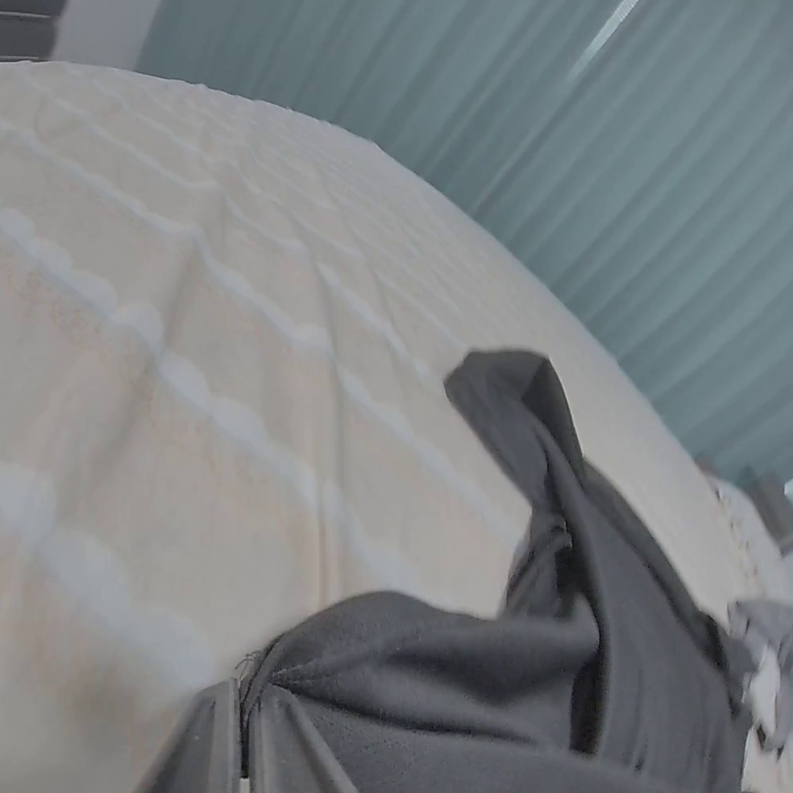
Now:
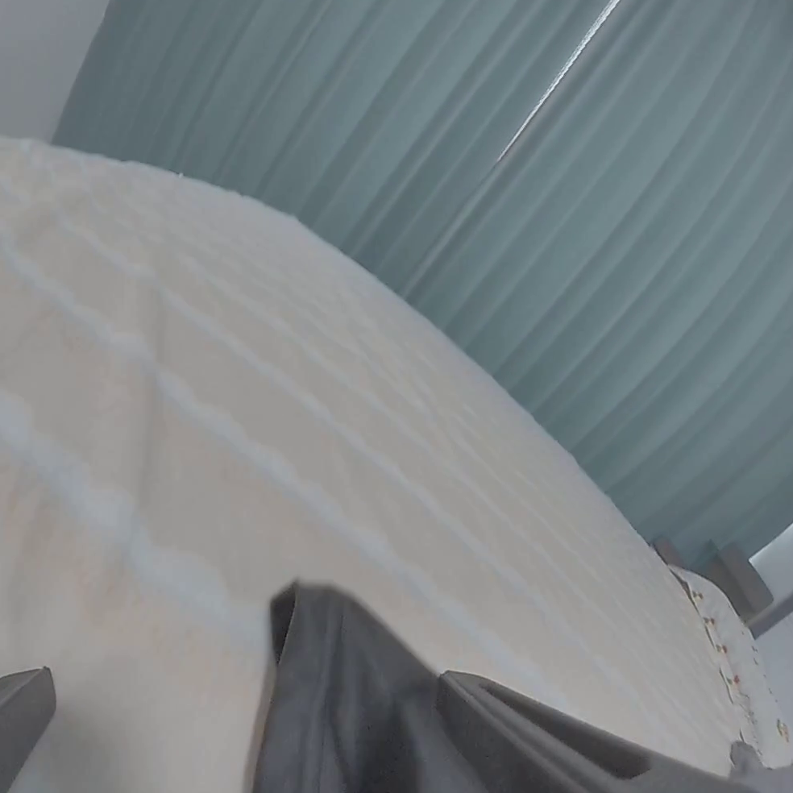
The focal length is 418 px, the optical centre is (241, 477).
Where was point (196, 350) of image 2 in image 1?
[357, 215]
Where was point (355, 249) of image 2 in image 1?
[426, 171]
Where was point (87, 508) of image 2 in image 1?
[348, 251]
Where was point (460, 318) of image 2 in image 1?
[521, 235]
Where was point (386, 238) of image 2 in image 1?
[454, 162]
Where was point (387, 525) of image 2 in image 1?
[457, 300]
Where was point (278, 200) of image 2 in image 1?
[355, 126]
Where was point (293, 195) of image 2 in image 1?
[369, 122]
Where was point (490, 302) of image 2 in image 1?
[548, 222]
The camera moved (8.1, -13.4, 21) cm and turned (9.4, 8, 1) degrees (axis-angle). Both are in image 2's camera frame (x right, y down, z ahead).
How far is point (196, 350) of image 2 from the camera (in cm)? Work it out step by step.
Same point in image 1: (357, 215)
Lens distortion: too large to triangulate
Depth ≈ 21.3 cm
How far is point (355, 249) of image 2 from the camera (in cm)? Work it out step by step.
Same point in image 1: (426, 171)
Lens distortion: too large to triangulate
Depth ≈ 121.1 cm
